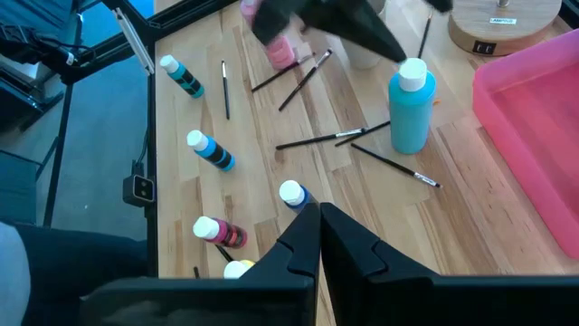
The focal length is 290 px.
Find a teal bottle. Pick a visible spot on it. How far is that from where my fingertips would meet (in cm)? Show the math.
Where the fingertips would meet: pixel (324, 213), depth: about 10.9 cm
Teal bottle: pixel (412, 107), depth: about 31.8 cm
Ahead = object depth - fingertip depth = 31.8 - 10.9 = 20.9 cm
Right of the fingertips: about 11.6 cm
Down from the fingertips: about -7.9 cm
Total distance = sqrt(ahead^2 + right^2 + down^2) = sqrt(20.9^2 + 11.6^2 + (-7.9)^2) = 25.2 cm
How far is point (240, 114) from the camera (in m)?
0.56
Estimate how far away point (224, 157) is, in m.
0.49
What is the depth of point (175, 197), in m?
0.54
